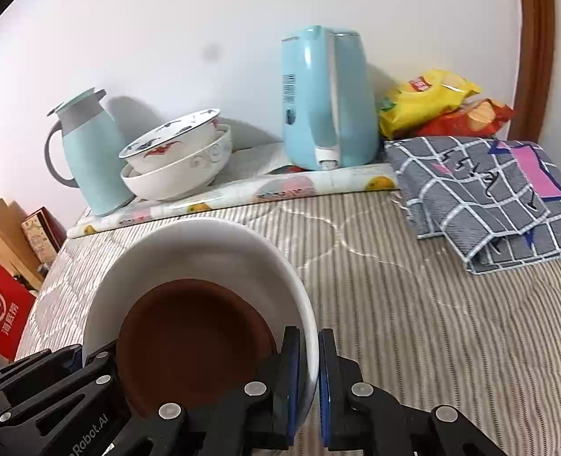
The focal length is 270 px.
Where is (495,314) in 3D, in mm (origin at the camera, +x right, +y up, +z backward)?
(203, -75, -191)

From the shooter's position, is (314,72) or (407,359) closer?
(407,359)

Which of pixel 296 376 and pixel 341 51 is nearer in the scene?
pixel 296 376

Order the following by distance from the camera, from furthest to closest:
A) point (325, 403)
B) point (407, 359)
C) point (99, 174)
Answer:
point (99, 174), point (407, 359), point (325, 403)

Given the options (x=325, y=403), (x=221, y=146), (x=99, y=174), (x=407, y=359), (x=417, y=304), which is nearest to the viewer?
(x=325, y=403)

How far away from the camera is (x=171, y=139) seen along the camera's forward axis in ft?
1.13

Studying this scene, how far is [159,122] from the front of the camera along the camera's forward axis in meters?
0.50

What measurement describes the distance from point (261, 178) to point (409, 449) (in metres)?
0.36

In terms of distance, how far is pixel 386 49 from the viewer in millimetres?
387

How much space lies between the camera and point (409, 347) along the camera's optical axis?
19.6 cm

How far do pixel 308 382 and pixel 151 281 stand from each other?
0.11 m

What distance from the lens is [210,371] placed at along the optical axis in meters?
0.12

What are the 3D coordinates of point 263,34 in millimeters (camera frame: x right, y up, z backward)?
(-38, 337, -388)

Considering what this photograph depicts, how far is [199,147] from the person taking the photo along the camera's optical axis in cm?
38.2

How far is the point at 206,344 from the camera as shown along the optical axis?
121mm

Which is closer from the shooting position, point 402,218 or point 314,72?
point 314,72

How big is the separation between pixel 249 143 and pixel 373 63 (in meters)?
0.28

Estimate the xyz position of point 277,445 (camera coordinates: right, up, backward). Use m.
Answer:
(-0.002, -0.058, -0.057)

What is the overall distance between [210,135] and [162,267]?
0.30 m

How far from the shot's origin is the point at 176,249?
0.15m

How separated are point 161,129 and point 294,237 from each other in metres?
0.36

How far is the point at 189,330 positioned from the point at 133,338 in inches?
1.13

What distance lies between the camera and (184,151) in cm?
36.7
